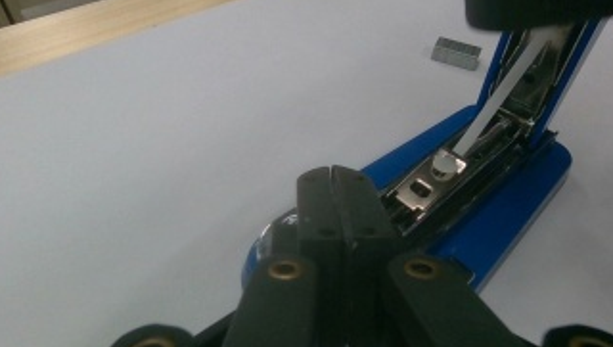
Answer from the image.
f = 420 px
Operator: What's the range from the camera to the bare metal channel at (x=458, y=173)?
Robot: around 13.1 centimeters
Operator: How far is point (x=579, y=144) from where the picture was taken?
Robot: around 18.9 centimeters
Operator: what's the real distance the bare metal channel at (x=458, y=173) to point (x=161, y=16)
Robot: around 25.0 centimeters
